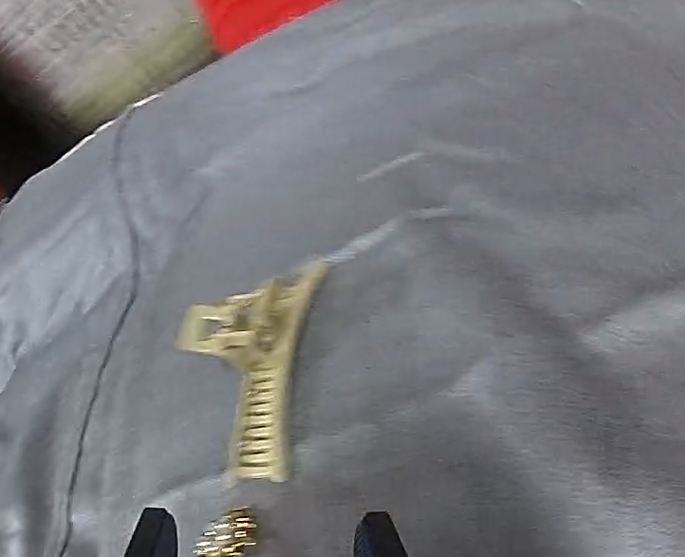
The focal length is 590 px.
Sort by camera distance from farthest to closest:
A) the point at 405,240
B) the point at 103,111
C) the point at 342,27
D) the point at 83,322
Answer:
the point at 103,111
the point at 342,27
the point at 83,322
the point at 405,240

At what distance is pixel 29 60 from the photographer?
88.4cm

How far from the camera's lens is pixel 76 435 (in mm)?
362

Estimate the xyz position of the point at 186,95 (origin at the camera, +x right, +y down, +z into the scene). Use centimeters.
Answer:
(-16.3, -20.4, 60.0)

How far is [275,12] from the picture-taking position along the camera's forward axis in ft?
2.170

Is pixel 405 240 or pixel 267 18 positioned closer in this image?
pixel 405 240

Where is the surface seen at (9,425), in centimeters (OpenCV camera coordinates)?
(-28.6, 12.1, 43.1)

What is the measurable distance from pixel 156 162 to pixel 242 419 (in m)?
0.355

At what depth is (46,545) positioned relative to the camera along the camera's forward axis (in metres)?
0.299

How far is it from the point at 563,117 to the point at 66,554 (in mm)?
378

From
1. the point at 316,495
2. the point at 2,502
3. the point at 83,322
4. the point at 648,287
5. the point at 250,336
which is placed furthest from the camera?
the point at 83,322

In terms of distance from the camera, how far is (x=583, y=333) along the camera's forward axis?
20.1cm

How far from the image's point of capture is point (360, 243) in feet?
1.042

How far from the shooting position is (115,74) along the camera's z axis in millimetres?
942

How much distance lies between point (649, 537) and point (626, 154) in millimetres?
179

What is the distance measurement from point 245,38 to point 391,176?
17.30 inches

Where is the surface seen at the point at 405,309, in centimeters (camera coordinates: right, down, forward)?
(2.9, 1.4, 26.4)

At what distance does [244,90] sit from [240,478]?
43.6 cm

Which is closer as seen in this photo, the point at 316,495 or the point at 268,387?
the point at 316,495

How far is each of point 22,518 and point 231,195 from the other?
299 mm

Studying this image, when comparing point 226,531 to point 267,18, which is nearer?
point 226,531

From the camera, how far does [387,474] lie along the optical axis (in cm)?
21.0

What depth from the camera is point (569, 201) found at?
0.829 feet
